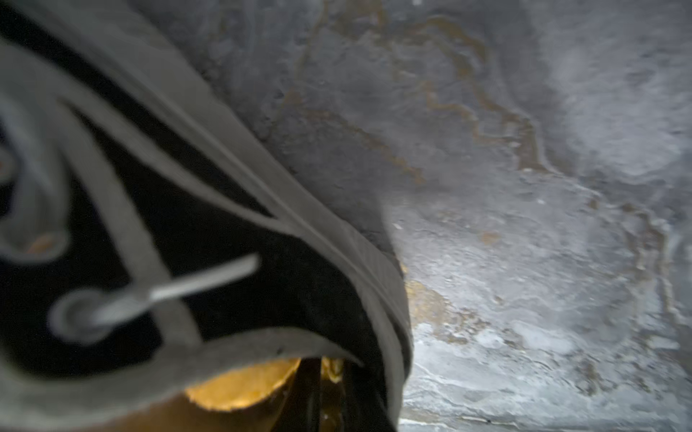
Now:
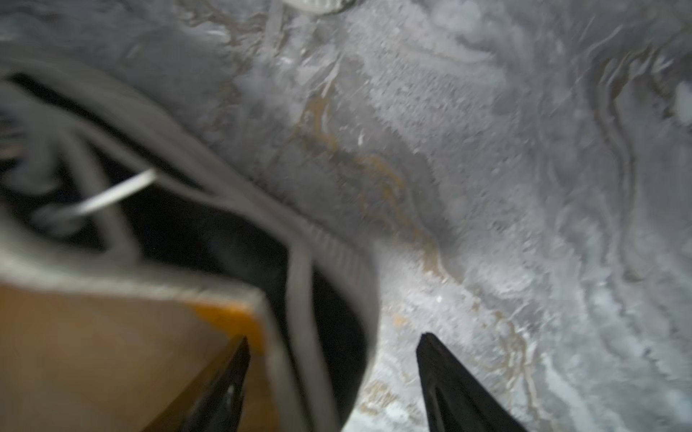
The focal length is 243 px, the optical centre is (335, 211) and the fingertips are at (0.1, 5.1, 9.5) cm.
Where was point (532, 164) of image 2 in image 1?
out of view
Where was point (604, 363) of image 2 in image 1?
out of view
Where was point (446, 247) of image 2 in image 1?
[552, 130]
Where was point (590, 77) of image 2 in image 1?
out of view
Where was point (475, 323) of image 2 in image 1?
[593, 224]
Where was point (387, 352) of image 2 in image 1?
[475, 276]
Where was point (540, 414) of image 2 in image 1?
[678, 320]
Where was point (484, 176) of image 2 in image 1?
[613, 3]
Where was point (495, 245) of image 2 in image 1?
[628, 110]
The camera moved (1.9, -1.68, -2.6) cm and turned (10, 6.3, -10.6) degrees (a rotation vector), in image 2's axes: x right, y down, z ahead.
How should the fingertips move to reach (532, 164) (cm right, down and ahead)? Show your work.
Same point in image 1: out of view, so can't triangulate
Estimated depth ≈ 13.7 cm
Right of the camera ≈ 11.2 cm
Down from the camera ≈ -2.5 cm
Offset = (right, down, depth) - fingertips = (11.2, -2.5, 13.7) - (0.1, 5.1, 9.5) = (11.1, -7.6, 4.2) cm
Between the fingers? no
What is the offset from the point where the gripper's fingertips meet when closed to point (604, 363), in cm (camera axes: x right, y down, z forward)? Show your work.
Same point in image 1: out of view, so can't triangulate
Estimated depth ≈ 15.6 cm
Right of the camera ≈ 17.3 cm
Down from the camera ≈ 9.2 cm
Offset = (right, down, depth) - fingertips = (17.3, 9.2, 15.6) - (0.1, 5.1, 9.5) = (17.2, 4.1, 6.1) cm
Between the fingers? no
